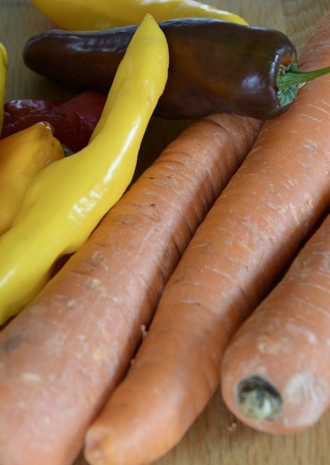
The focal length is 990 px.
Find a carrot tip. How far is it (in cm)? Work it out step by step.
Pixel: (258, 399)
Opposite edges: (240, 382), (277, 415)
Size in pixels = sqrt((277 - 240)^2 + (415 - 382)^2) = 50 px
True size: about 1.3 cm
Depth = focal length * true size / size in pixels = 990 * 1.3 / 50 = 25.7 cm
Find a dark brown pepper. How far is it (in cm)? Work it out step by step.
Pixel: (193, 64)
Opposite edges: (23, 53), (295, 62)
Size in pixels = sqrt((295 - 23)^2 + (62 - 53)^2) = 272 px
True size: about 9.3 cm
Depth = focal length * true size / size in pixels = 990 * 9.3 / 272 = 33.8 cm
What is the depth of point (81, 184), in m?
0.312
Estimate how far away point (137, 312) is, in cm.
30.1
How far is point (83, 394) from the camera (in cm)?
27.8
